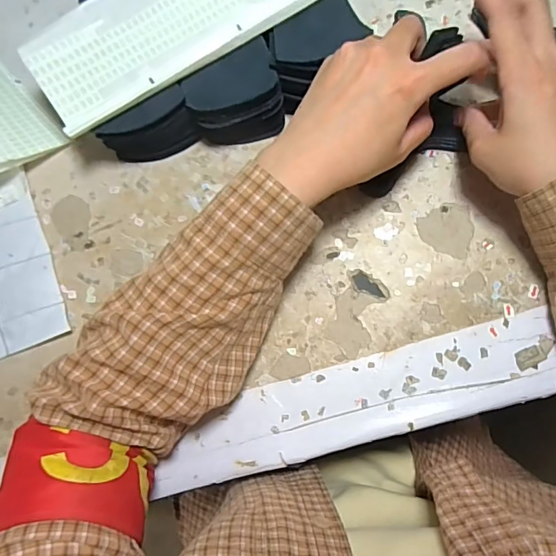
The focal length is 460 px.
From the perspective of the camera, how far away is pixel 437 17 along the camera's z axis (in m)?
0.376

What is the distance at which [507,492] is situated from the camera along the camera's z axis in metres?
0.300

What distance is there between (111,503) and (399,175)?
0.292m

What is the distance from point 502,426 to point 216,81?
3.735 feet

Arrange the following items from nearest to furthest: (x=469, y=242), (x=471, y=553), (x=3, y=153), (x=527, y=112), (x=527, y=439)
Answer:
(x=471, y=553)
(x=527, y=112)
(x=469, y=242)
(x=3, y=153)
(x=527, y=439)

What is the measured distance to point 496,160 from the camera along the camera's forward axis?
10.97 inches

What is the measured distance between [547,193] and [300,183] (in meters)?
0.147

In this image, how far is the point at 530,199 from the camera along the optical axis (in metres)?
0.271

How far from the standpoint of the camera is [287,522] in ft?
0.848

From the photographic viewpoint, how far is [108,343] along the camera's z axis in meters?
0.287

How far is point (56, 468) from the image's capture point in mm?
266

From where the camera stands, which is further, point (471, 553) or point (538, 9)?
point (538, 9)

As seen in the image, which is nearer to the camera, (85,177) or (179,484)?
(179,484)

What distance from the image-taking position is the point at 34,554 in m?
0.228

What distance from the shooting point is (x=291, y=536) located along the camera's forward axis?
0.245 metres

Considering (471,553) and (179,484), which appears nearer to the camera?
(471,553)

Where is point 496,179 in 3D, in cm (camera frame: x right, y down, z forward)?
(14.2, -6.2, 28.4)

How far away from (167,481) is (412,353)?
0.673ft

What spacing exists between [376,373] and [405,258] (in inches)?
3.56

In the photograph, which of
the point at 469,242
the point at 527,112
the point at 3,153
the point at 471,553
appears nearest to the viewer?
the point at 471,553

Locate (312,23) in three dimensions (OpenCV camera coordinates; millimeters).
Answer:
(28, -173, 339)

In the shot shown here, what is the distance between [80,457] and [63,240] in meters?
0.180

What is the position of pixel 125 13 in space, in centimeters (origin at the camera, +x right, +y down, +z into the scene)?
(-9.6, -17.3, 34.8)
